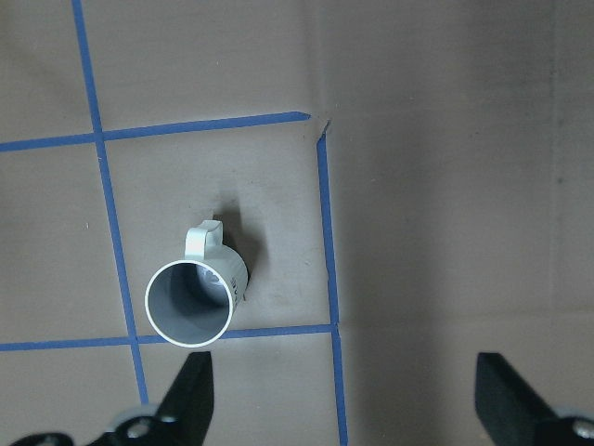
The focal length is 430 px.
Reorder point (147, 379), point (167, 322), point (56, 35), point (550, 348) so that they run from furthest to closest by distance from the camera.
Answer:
point (147, 379), point (550, 348), point (56, 35), point (167, 322)

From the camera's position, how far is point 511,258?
460 millimetres

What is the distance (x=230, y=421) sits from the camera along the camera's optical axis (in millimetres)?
512

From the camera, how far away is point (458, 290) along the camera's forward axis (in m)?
0.469

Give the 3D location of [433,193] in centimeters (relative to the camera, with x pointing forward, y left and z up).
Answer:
(45.2, -14.0, 3.0)

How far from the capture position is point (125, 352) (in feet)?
1.652

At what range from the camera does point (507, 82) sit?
0.430 m

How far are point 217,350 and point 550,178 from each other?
0.408 m

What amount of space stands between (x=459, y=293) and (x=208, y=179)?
300mm

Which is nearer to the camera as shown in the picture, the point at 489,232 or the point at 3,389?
the point at 489,232

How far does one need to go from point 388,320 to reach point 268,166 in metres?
0.215

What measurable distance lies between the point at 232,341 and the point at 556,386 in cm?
37.1

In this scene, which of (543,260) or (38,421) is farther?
(38,421)

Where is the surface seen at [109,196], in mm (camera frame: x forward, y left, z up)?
(471, 211, 28)

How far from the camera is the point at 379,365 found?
0.489 meters

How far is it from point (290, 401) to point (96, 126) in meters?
0.377

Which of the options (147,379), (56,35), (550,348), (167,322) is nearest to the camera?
(167,322)

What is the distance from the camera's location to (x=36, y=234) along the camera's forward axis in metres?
0.483

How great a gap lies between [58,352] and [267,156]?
342 mm

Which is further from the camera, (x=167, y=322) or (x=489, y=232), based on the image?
(x=489, y=232)

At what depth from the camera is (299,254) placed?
472 mm

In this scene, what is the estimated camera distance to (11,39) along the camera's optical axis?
0.446 m

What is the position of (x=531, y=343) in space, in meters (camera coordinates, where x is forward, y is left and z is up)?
(0.476, -0.256, -0.135)
